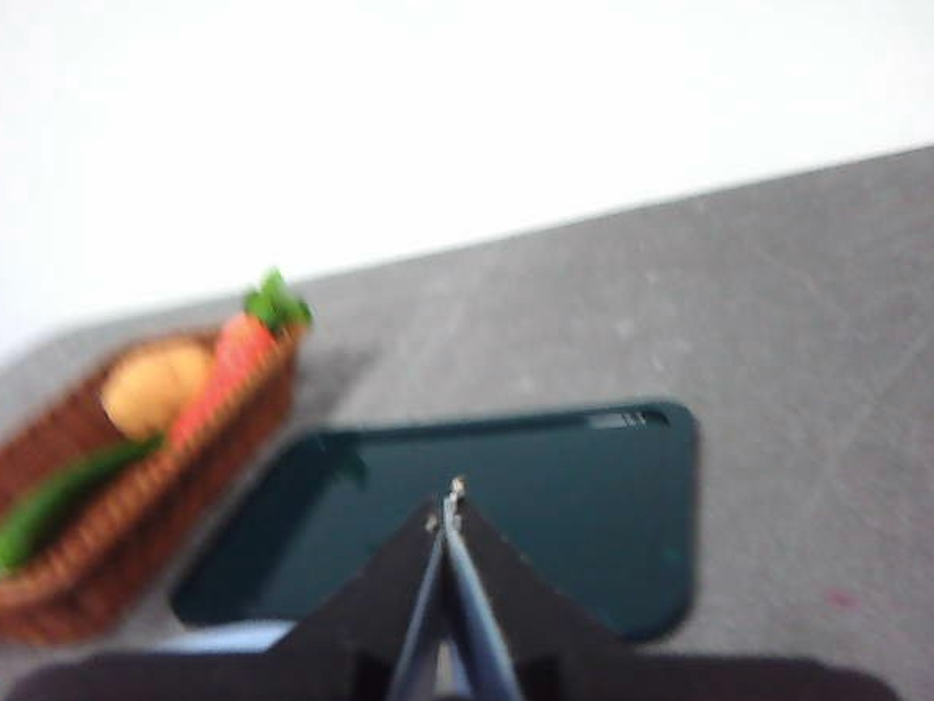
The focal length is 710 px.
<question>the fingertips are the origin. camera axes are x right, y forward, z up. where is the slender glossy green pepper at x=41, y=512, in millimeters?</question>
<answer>(-250, 320, -54)</answer>
